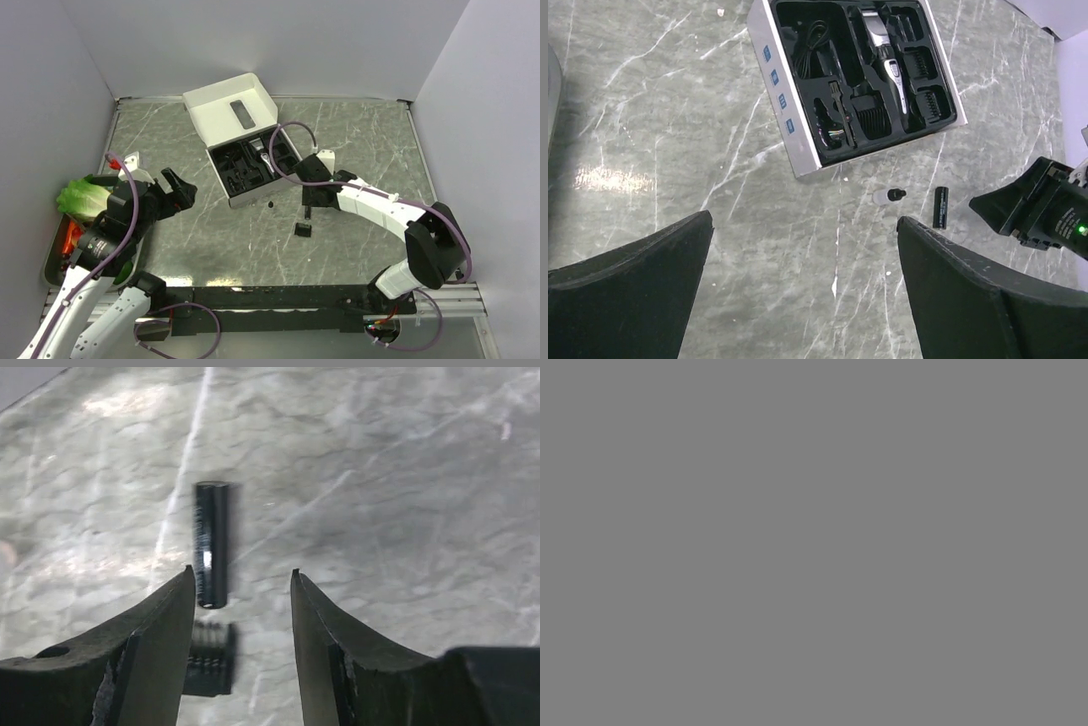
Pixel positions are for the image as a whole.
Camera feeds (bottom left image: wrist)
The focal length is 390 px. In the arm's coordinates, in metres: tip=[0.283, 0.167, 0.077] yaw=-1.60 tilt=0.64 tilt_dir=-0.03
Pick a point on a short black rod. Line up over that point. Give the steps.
Short black rod: at (210, 541)
Where the gripper would land: (246, 539)
Gap right in the image ≈ -0.018 m
Gap up in the image ≈ 0.003 m
Image right, in the arm's axes = (cos(yaw), sin(yaw)) = (cos(-1.60), sin(-1.60)) = (-0.029, -1.000)
Image up, in the arm's axes = (-sin(yaw), cos(yaw)) = (1.000, -0.029)
Move = gap right × image right + gap up × image up = -0.018 × (-0.029, -1.000) + 0.003 × (1.000, -0.029) = (0.004, 0.018) m
Goal = tip + move = (0.283, 0.167) + (0.004, 0.018) = (0.287, 0.185) m
Length of the move = √(0.004² + 0.018²) = 0.018 m
Already lined up (within 0.02 m)? 0.018 < 0.02, so yes
